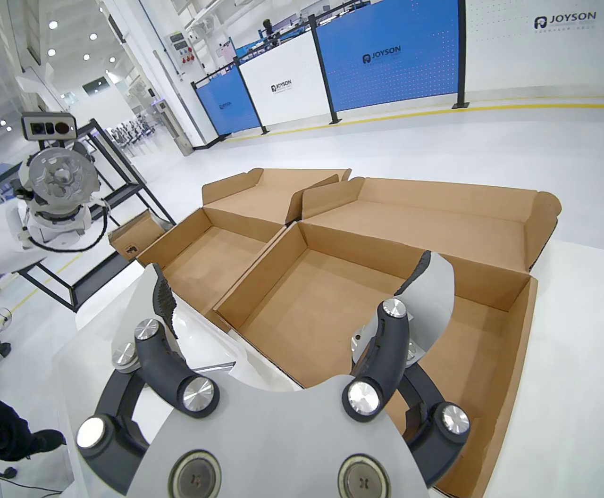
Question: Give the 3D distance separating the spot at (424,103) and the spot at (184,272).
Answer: 306 cm

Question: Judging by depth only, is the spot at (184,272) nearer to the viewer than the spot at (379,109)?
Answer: yes

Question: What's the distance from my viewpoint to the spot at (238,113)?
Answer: 375 cm

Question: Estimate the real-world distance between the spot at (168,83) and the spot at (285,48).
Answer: 159 cm

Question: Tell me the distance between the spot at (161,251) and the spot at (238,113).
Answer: 395 cm

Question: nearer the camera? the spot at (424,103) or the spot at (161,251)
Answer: the spot at (161,251)

